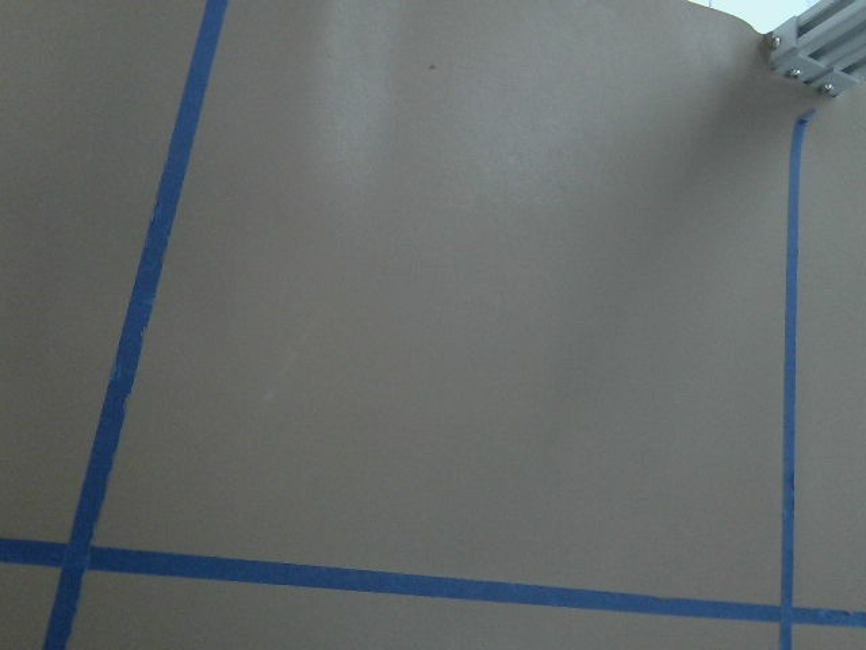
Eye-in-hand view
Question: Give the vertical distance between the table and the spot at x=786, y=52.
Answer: 1.5 cm

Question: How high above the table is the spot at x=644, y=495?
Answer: 0.0 cm

